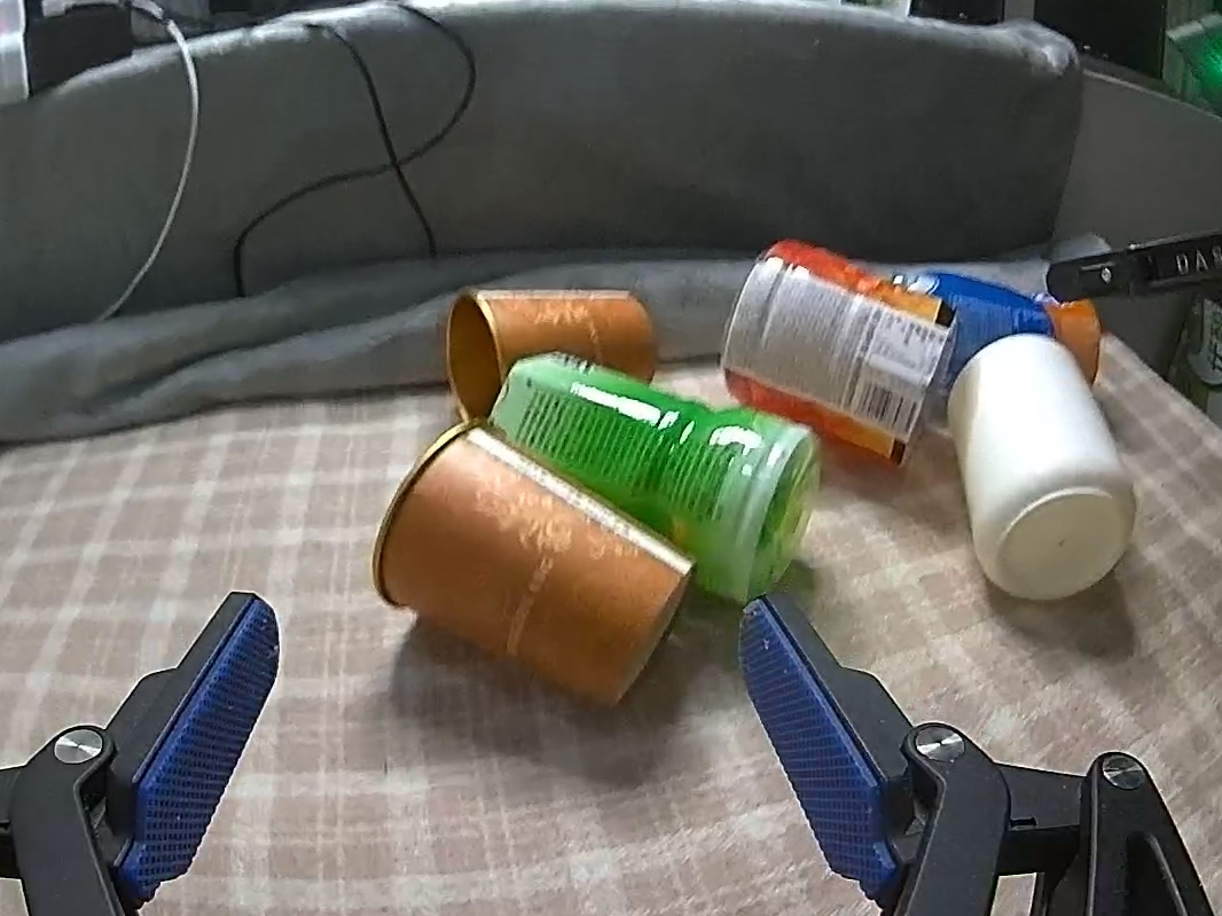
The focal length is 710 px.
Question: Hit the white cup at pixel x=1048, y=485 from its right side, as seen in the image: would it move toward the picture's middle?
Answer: Yes.

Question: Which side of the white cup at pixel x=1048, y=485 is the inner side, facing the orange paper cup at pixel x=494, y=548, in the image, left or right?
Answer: Left.

